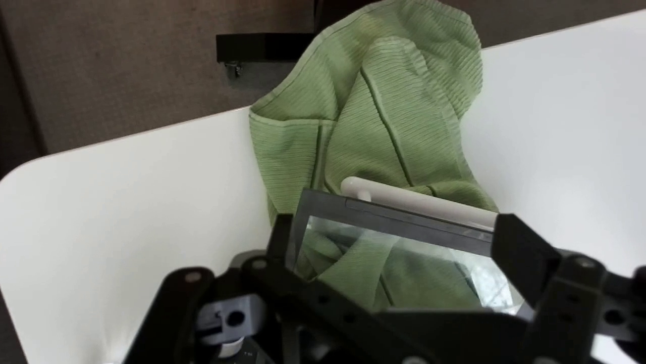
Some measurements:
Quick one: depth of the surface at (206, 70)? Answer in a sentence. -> Its depth is about 43.8 inches.
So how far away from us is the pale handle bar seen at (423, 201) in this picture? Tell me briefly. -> About 14.5 inches.
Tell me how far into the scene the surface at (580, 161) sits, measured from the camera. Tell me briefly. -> 17.1 inches.
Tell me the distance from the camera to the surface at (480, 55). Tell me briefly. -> Estimated at 15.5 inches.
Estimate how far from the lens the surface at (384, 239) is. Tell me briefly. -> About 14.9 inches from the camera.
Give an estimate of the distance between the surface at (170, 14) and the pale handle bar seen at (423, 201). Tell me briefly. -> Around 41.3 inches, point to point.
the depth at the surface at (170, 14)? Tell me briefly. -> Depth: 43.1 inches.
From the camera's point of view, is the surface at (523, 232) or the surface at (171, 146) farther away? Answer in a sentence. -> It's the surface at (171, 146).
